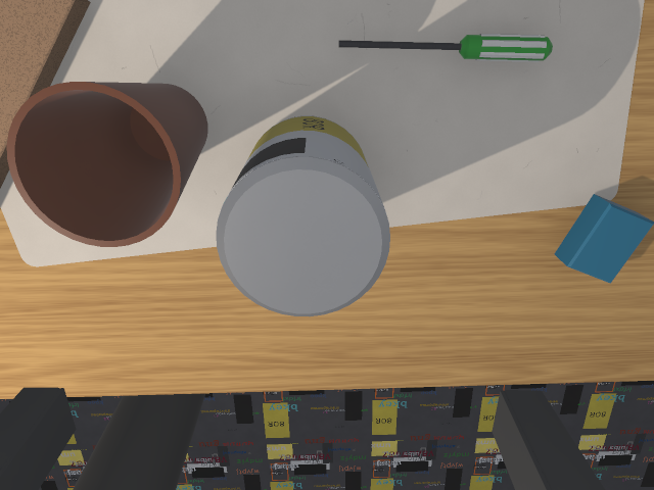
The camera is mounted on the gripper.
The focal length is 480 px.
Query: How far is the screwdriver at pixel (477,47) from where the picture was taken in millimetres?
Result: Approximately 260 millimeters.
Query: what depth is the block at pixel (603,239) at
In millimetres, please.
Result: Approximately 299 millimeters.
Query: Distance of the can at pixel (304,221) from camera < 100 millimeters? (Y/N)
Result: N.
Query: Going by depth from the camera, is the cup at pixel (105,157) the nearer one relative to the spot at pixel (197,200)? (Y/N)
Result: Y.
Query: What distance separates the spot at pixel (33,108) from the camera in millimetres?
Result: Approximately 184 millimeters.
Query: Camera distance of the spot at pixel (282,92) in millimetres?
Result: Approximately 280 millimeters.
